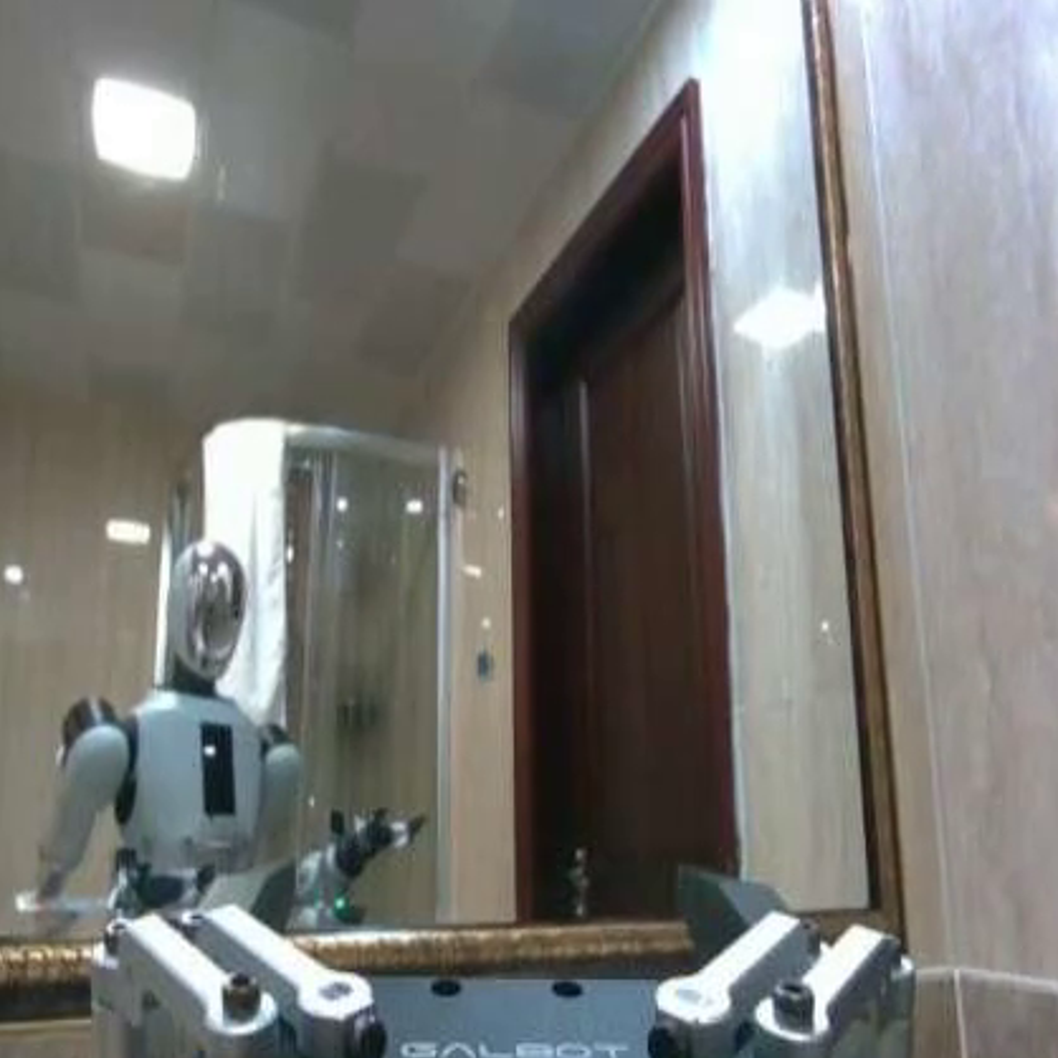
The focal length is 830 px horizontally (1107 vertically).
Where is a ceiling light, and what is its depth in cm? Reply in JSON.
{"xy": [148, 127], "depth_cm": 86.0}
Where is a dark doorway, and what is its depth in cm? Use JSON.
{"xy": [623, 580], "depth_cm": 166.3}
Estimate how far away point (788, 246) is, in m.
1.26
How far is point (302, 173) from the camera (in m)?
0.91
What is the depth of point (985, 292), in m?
1.00
